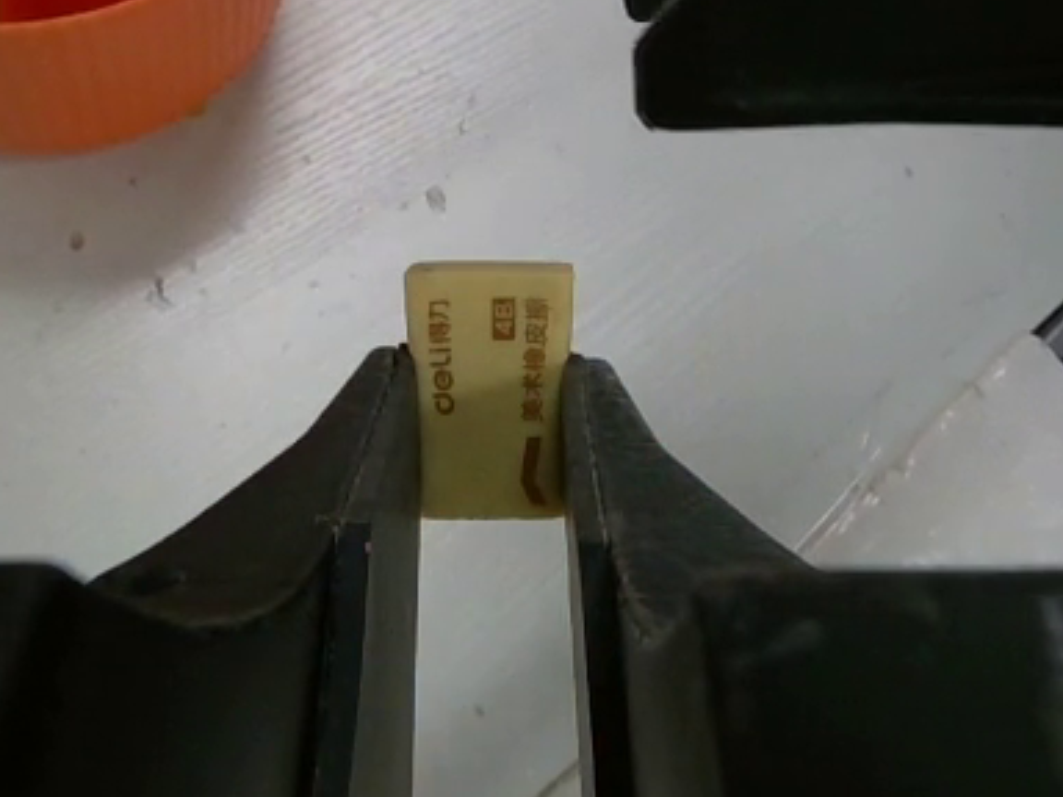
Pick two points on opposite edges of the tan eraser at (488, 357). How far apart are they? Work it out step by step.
True size ~ 3.5 cm
Opposite edges: (488, 264), (488, 516)
Apparent size = 516 - 264 = 252 px
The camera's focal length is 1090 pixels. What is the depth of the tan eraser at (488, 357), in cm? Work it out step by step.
Depth = focal length * true size / apparent size = 1090 * 3.5 / 252 = 15.1 cm
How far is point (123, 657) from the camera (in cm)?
3.8
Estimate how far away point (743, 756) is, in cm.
3.0
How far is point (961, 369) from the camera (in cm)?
38.2
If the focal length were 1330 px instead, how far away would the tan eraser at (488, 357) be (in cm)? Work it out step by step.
Depth = focal length * true size / apparent size = 1330 * 3.5 / 252 = 18.5 cm
